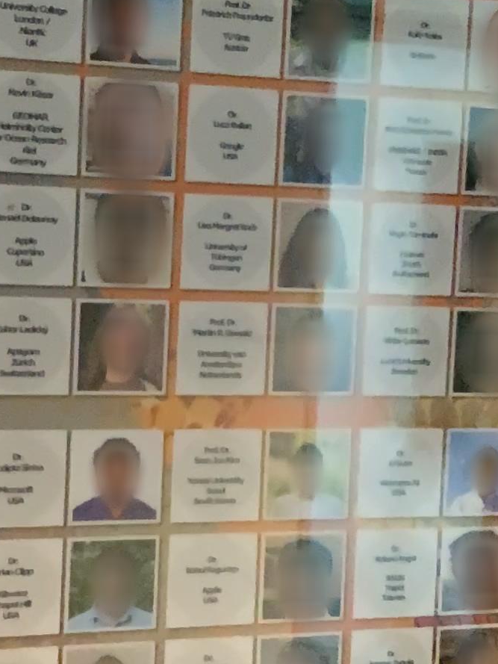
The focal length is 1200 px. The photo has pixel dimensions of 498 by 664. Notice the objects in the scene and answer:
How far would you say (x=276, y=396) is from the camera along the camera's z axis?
0.92m

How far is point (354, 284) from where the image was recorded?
0.93 meters

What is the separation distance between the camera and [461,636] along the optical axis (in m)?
1.00

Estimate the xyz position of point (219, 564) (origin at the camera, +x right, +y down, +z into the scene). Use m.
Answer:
(-0.02, 0.18, 0.92)

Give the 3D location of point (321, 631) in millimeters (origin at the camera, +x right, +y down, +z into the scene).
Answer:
(55, 232, 951)

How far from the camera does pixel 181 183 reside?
877 millimetres

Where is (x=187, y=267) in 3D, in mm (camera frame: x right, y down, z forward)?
(-46, -48, 887)

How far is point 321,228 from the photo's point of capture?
0.92 metres

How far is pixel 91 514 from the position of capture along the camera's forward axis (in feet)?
2.88

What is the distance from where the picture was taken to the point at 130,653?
90 centimetres

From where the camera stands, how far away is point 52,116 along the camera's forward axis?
0.84 metres

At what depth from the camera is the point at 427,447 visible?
970mm
